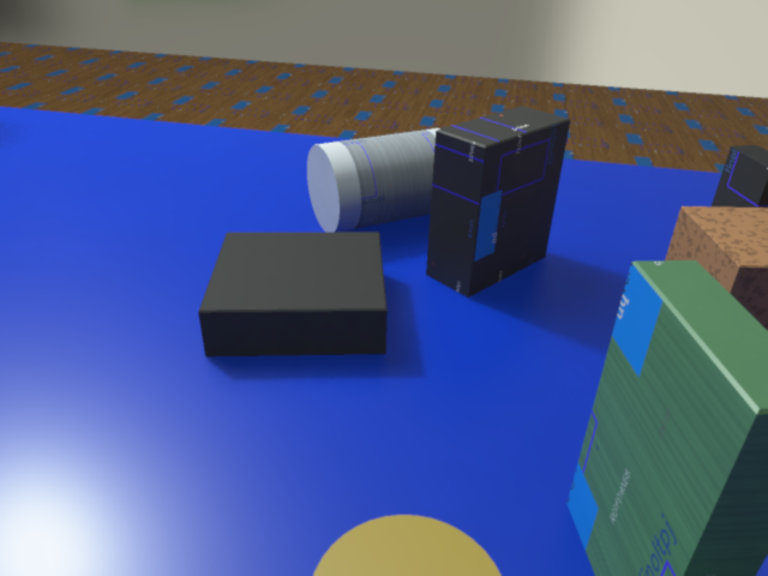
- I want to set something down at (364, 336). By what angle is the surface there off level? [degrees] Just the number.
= 90
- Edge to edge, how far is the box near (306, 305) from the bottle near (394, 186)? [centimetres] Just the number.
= 3.1
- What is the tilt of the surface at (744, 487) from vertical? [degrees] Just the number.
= 0
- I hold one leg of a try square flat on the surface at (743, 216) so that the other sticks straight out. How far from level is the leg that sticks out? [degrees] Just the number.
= 90
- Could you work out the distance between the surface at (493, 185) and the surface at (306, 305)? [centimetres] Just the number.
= 11.8
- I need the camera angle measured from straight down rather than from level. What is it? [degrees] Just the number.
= 58
